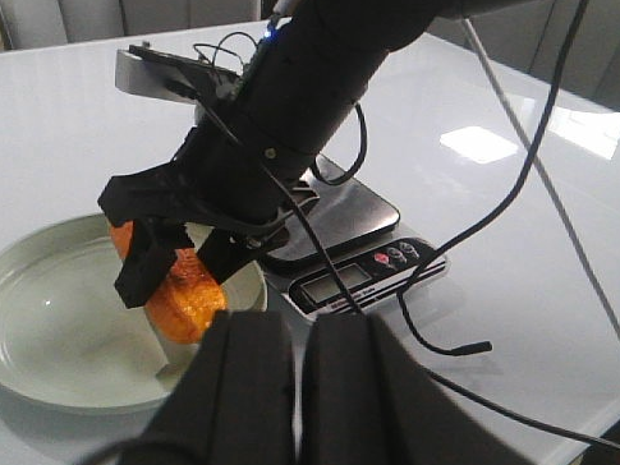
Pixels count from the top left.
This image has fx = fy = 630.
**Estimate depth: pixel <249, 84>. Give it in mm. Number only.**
334

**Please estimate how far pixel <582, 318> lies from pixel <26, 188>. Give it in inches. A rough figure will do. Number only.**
20

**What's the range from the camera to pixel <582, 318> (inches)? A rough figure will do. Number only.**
20

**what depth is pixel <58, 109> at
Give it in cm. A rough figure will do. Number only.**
72

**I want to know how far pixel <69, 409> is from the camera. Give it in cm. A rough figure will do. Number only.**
36

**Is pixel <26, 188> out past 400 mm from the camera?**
Yes

